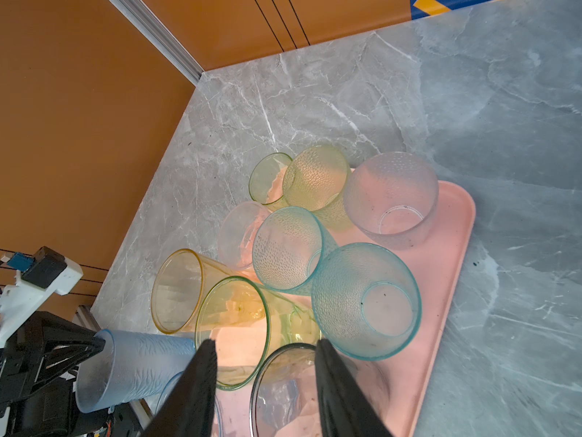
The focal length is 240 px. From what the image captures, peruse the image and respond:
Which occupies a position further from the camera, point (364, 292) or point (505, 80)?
point (505, 80)

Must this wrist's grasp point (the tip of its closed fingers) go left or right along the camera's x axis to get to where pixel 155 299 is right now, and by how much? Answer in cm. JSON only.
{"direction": "left", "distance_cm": 14.7}

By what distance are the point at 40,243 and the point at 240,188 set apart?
507mm

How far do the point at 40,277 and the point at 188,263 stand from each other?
0.516ft

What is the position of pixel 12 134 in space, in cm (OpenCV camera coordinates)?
(-58.9, -16.4, 46.0)

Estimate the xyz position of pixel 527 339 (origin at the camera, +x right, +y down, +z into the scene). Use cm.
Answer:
(20.2, 9.7, 23.3)

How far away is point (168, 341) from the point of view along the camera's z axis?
0.356 m

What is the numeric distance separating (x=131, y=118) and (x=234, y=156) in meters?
0.364

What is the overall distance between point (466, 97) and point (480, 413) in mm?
318

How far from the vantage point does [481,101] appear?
0.314m

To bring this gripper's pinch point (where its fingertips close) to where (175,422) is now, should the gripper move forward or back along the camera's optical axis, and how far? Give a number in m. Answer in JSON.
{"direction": "back", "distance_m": 0.037}

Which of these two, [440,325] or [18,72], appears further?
[18,72]

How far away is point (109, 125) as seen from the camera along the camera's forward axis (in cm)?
59.4

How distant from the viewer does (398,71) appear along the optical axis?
1.262 ft

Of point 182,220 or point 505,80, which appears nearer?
point 505,80

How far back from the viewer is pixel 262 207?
12.31 inches

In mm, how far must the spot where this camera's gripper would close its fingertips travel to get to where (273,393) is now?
121

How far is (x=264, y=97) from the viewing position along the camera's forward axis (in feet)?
1.719

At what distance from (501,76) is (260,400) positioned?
0.415 meters

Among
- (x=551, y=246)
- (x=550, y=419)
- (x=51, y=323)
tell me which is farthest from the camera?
(x=51, y=323)

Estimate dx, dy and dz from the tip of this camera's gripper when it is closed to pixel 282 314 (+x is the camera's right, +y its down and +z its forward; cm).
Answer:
(-0.1, 2.9, 12.0)

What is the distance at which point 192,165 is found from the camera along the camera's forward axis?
0.576m

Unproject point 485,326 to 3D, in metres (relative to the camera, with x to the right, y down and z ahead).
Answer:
(0.179, 0.093, 0.247)

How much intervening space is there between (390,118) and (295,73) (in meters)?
0.240

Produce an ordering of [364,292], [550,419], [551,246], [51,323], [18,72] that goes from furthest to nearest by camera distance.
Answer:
1. [18,72]
2. [51,323]
3. [551,246]
4. [550,419]
5. [364,292]

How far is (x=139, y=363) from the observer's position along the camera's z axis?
0.298m

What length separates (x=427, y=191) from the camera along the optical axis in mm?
211
